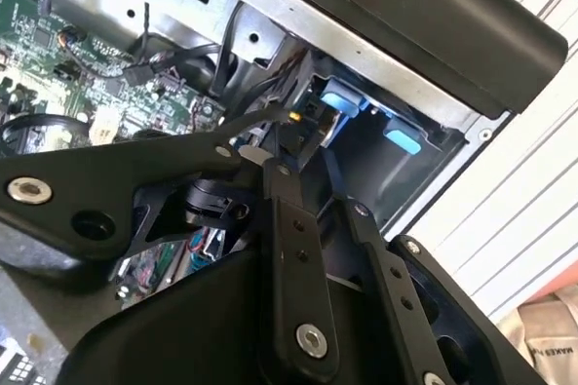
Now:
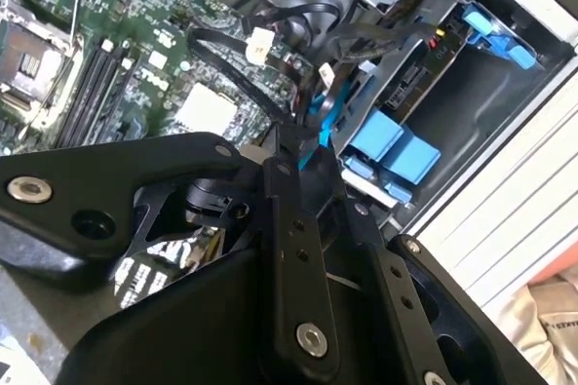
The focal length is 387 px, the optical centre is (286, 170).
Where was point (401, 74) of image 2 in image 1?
hidden
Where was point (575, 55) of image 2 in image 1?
[467, 142]
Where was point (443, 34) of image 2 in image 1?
[298, 119]
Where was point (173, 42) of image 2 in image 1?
[67, 92]
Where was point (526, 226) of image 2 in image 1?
[497, 262]
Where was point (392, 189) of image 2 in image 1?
hidden
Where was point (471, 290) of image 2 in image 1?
hidden
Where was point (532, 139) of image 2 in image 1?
[495, 172]
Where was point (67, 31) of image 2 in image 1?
out of view
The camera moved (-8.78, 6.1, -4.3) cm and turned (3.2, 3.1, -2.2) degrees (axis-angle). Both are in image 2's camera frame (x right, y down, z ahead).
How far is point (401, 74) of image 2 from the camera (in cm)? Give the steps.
Same point in image 1: hidden, so can't triangulate
Estimated depth ~ 23.1 cm
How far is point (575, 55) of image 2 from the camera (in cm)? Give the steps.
Same point in image 1: (467, 142)
Lens distortion: small
With the camera's turn undone = (467, 142) rotated by (-3.2, -3.1, 2.2) degrees = (442, 170)
Disparity in x = 442 - 575 = -133 px
Pixels from centre = 442 - 286 = 156 px
Depth = (focal length * move right - pixels from centre * move ahead) / disparity = (387 * (-8.78) - 156 * (-4.3)) / (-133) = (-3397.86 - (-670.8)) / (-133) = -2727.06 / (-133) = 20.5 cm
